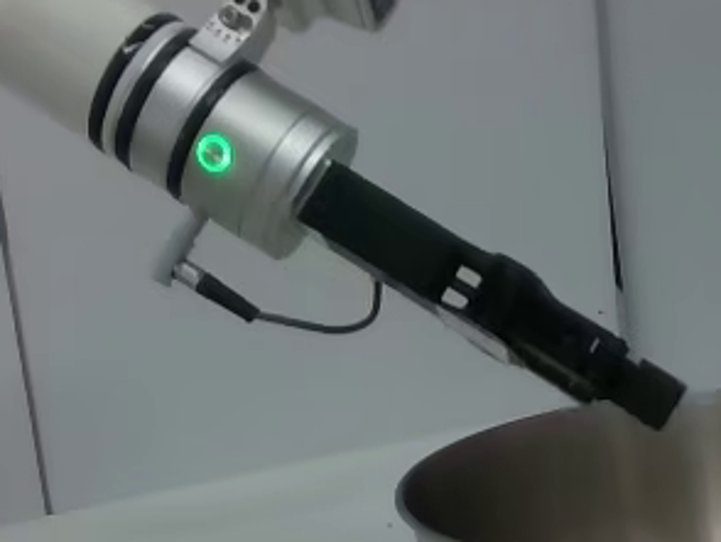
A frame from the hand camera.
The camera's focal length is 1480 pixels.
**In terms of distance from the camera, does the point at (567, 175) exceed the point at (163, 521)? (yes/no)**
yes

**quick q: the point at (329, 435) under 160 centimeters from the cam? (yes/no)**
yes

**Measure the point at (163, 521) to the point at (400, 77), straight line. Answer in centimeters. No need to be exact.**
about 31 centimeters

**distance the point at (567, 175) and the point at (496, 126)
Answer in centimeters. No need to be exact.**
about 6 centimeters

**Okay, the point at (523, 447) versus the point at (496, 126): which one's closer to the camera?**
the point at (523, 447)

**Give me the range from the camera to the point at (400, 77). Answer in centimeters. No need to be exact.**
about 93 centimeters

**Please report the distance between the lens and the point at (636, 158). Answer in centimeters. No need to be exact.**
about 98 centimeters

